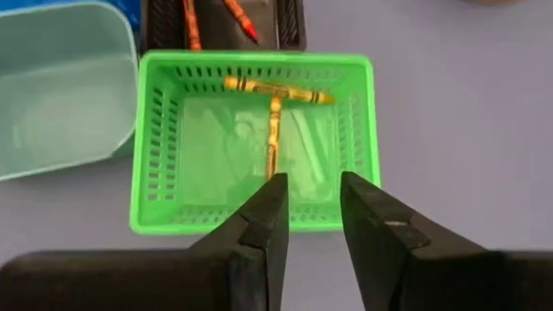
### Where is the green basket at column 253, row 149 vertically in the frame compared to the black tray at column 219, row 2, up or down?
down

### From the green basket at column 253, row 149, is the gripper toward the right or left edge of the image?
right

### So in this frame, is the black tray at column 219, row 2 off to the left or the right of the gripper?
left

